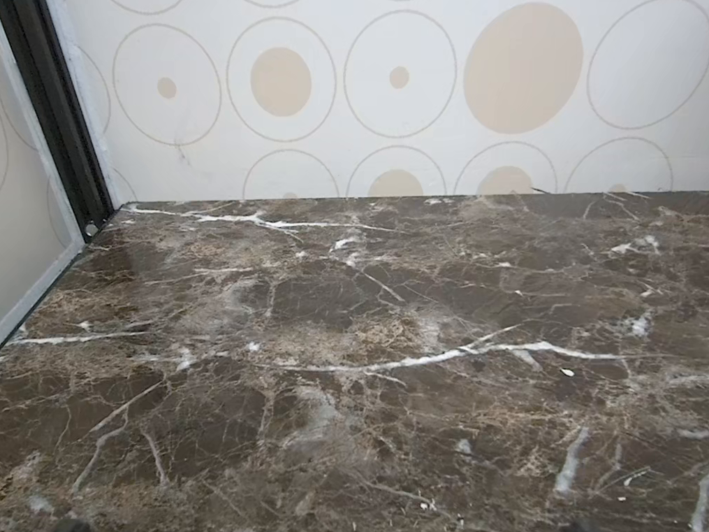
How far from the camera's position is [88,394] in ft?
0.872

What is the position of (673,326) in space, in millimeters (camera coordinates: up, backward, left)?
(-36, -309, -200)

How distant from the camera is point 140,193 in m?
0.495

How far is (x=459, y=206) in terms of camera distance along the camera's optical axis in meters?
0.444

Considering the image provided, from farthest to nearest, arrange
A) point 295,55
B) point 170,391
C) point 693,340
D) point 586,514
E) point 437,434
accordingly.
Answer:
1. point 295,55
2. point 693,340
3. point 170,391
4. point 437,434
5. point 586,514

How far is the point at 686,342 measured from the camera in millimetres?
298

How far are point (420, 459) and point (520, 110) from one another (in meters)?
0.347

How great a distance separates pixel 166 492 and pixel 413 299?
7.53 inches

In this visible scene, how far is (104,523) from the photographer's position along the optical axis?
0.205m

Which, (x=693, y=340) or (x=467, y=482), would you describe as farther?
(x=693, y=340)

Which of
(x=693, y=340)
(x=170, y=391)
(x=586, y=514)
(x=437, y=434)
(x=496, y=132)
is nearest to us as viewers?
(x=586, y=514)

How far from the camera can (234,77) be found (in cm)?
44.3

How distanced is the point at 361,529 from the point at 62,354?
22.0cm

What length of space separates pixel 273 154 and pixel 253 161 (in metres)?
0.022

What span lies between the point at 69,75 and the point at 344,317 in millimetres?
352

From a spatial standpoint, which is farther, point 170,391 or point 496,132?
point 496,132

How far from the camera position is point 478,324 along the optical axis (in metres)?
0.312

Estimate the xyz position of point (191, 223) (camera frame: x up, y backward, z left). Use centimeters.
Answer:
(3.7, -43.0, 15.4)

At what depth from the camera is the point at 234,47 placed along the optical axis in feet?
1.414

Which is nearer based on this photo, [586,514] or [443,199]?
[586,514]

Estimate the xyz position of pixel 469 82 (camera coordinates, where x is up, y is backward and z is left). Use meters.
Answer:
(0.160, -0.450, -0.105)

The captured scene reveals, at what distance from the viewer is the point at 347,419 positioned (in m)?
0.252

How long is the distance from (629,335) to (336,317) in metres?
0.184
